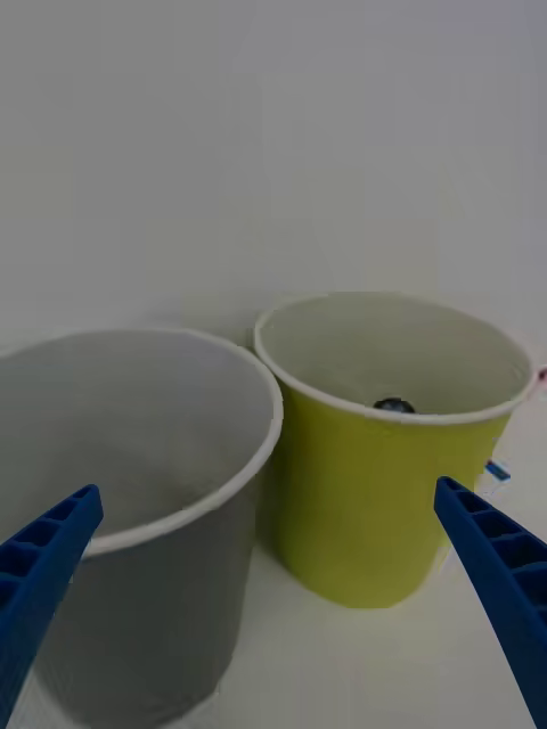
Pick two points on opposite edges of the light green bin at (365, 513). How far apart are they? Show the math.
True size ≈ 28.1 cm
Opposite edges: (282, 563), (425, 301)
Size in the image = √((425 − 282)² + (563 − 301)²) = 298 px
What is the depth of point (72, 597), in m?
0.199
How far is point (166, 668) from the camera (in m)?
0.270
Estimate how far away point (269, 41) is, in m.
0.337
